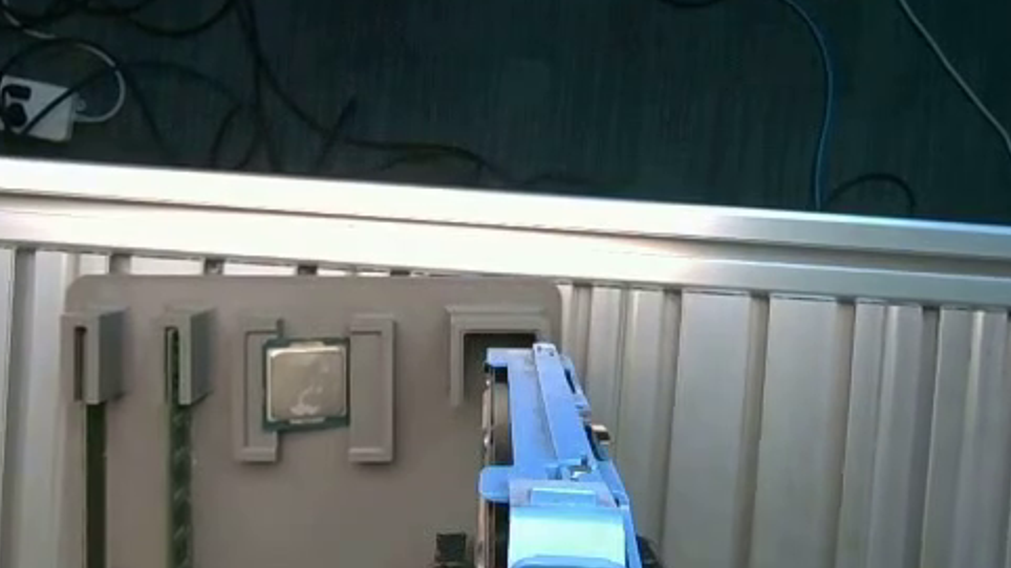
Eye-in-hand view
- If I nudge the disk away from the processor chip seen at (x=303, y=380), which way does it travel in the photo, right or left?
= right
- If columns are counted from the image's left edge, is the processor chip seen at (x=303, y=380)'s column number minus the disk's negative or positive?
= negative
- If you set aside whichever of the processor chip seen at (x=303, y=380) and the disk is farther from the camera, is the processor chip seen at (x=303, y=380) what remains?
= no
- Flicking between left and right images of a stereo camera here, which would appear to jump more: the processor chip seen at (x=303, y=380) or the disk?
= the disk
